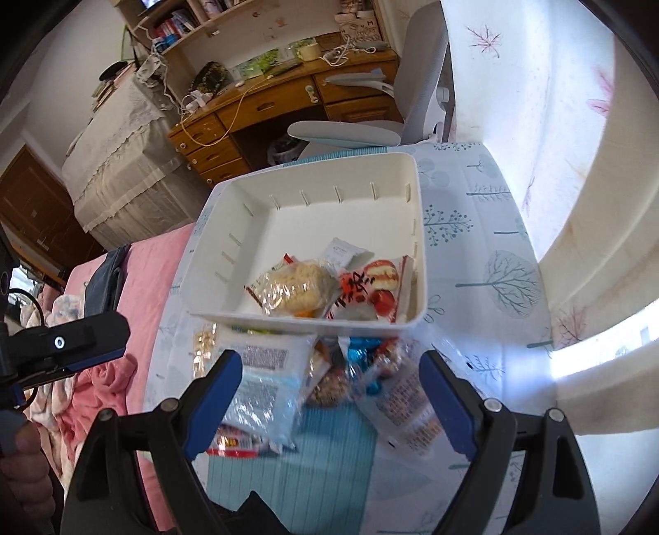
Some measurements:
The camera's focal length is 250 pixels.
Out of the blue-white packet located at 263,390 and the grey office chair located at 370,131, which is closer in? the blue-white packet
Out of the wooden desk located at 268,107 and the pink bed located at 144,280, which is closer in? the pink bed
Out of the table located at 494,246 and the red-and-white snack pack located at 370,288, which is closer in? the red-and-white snack pack
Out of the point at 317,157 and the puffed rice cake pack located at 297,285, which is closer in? the puffed rice cake pack located at 297,285
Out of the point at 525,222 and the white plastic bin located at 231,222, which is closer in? the point at 525,222
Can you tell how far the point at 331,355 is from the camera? 27.7 cm
